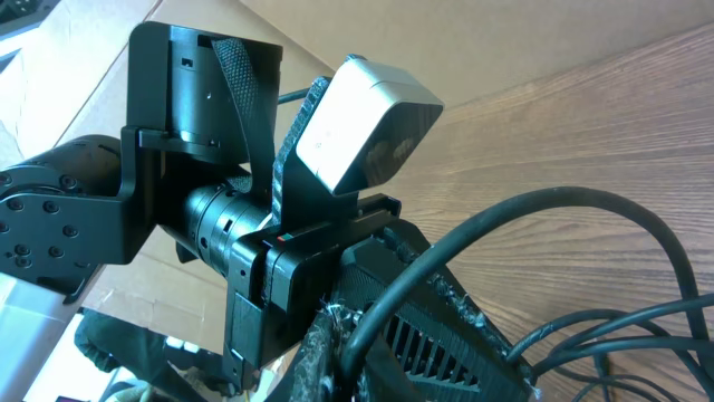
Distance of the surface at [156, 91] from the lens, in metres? The surface at [156, 91] sits about 0.170m away.
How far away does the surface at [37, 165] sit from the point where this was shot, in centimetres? Roughly 16.3cm from the viewpoint.
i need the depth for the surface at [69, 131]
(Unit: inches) It's about 32.2in away.
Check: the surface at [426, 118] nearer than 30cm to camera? Yes
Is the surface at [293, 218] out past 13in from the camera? No
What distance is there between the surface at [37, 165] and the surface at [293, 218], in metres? My estimate is 0.122m.
